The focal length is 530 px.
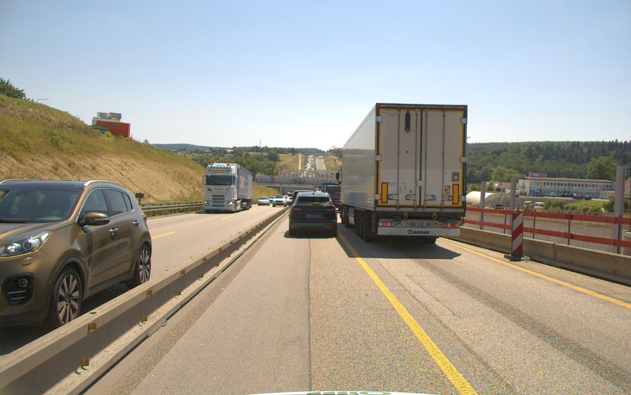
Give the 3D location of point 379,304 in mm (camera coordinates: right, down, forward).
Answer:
(821, 1475, 7453)

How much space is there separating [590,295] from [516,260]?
4.58 meters

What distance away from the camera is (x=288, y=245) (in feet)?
52.3

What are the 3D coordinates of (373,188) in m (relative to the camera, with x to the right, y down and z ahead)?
(1.53, -0.17, 15.49)

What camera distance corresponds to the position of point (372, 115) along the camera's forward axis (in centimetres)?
1599

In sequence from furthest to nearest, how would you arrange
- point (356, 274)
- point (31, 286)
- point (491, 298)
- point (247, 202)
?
point (247, 202) → point (356, 274) → point (491, 298) → point (31, 286)

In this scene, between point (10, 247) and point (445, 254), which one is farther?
point (445, 254)

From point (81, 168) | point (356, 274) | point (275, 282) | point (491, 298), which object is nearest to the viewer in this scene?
point (491, 298)

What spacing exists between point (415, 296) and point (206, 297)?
3.13 meters

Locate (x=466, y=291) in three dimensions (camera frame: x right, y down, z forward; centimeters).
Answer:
(235, 149, 857)

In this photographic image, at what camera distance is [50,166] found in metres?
35.6

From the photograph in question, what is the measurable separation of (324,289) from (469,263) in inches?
190

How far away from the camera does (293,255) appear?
1333 cm

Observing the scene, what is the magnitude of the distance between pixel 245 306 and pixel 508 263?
752cm

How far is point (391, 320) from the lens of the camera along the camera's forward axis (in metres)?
6.44

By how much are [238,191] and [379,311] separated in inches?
1614

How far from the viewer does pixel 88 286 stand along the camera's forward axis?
6.16 meters

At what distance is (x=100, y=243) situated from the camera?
20.7 ft

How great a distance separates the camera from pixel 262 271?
34.3 ft

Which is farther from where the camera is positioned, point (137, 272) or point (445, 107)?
point (445, 107)

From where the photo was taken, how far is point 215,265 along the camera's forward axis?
9962 millimetres

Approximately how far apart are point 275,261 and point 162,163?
231 feet
